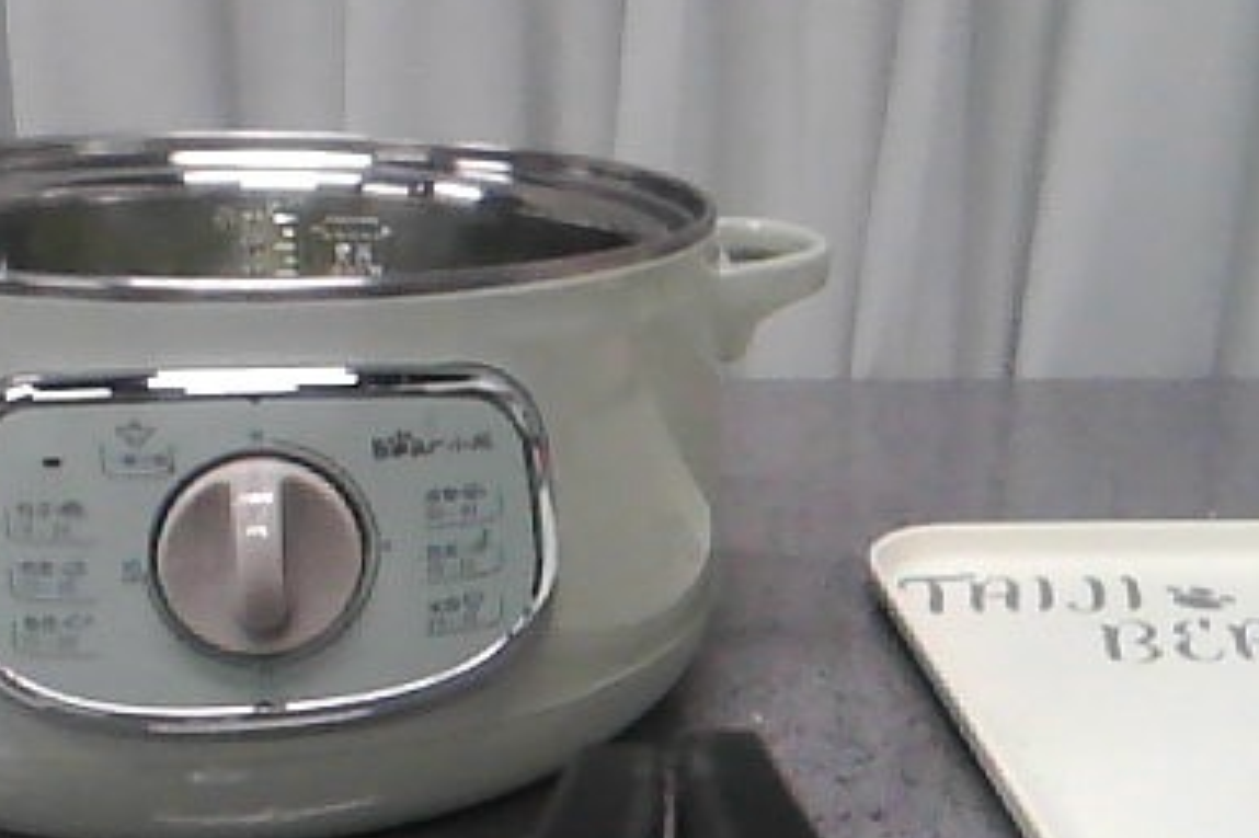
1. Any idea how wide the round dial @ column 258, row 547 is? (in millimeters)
40 millimeters
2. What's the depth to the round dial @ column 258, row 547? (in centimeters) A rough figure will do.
31 centimeters
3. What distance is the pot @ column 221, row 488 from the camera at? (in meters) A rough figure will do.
0.31 meters
